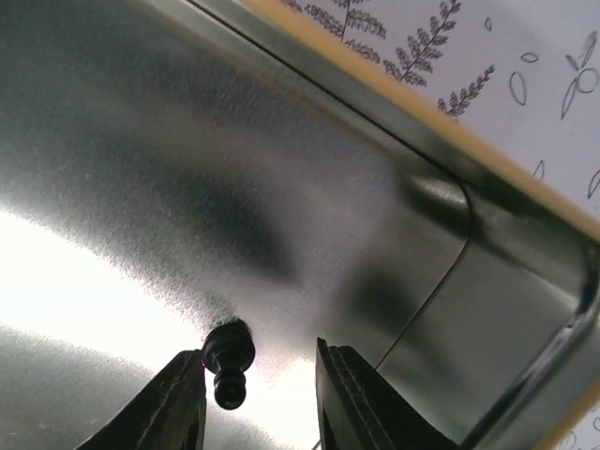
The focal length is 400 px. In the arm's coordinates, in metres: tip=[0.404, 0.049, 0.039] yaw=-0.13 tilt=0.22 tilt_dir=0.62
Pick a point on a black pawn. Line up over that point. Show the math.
Black pawn: pixel (228, 349)
Spot straight below the gripper: (256, 317)
Error right in the image ≈ -0.009 m
Error up in the image ≈ -0.005 m
Image right, in the arm's axes = (cos(yaw), sin(yaw)) = (cos(-0.13), sin(-0.13)) = (0.992, -0.130)
Image up, in the arm's axes = (-sin(yaw), cos(yaw)) = (0.130, 0.992)
Move = error right × image right + error up × image up = -0.009 × (0.992, -0.130) + (-0.005) × (0.130, 0.992) = (-0.010, -0.004) m
Goal = tip + move = (0.404, 0.049) + (-0.010, -0.004) = (0.394, 0.045) m
Distance to move = √((-0.010)² + (-0.004)²) = 0.011 m
Lined up before the move (within 0.02 m)? 0.011 < 0.02, so yes
